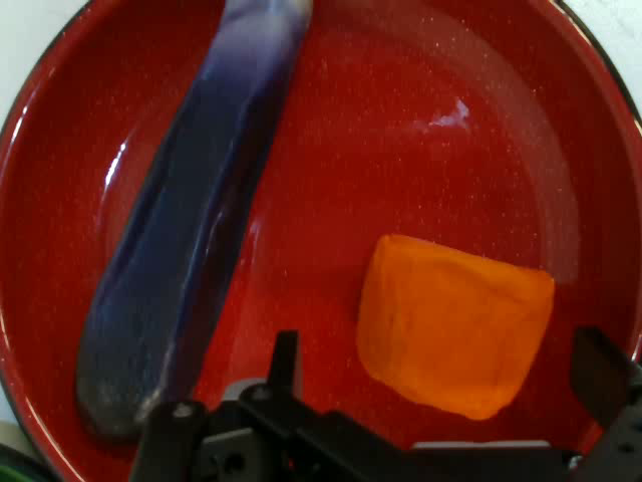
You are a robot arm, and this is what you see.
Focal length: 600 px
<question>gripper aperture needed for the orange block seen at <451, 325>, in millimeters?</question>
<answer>~60 mm.</answer>
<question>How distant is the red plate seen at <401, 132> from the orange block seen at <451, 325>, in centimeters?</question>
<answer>~9.8 cm.</answer>
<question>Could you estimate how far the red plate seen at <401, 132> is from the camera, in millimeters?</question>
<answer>~249 mm.</answer>
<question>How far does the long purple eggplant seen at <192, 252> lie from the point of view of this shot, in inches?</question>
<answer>~8.6 in.</answer>
